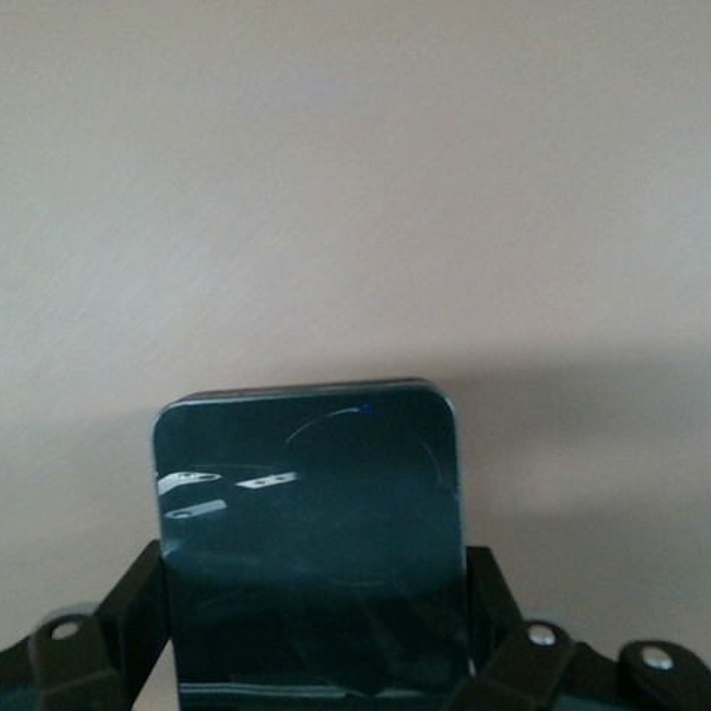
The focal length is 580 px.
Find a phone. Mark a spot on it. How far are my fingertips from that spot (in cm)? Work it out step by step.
Where the fingertips would meet: at (325, 566), depth ~ 16.4 cm
Phone: at (308, 496), depth ~ 13.7 cm
Ahead = object depth - fingertip depth = 13.7 - 16.4 = -2.7 cm
Right of the fingertips ~ -0.2 cm
Down from the fingertips ~ -2.7 cm
Distance = sqrt(ahead**2 + right**2 + down**2) = sqrt((-2.7)**2 + (-0.2)**2 + (-2.7)**2) = 3.8 cm
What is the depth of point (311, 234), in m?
0.190
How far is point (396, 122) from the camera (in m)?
0.188
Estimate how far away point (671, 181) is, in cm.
18.8
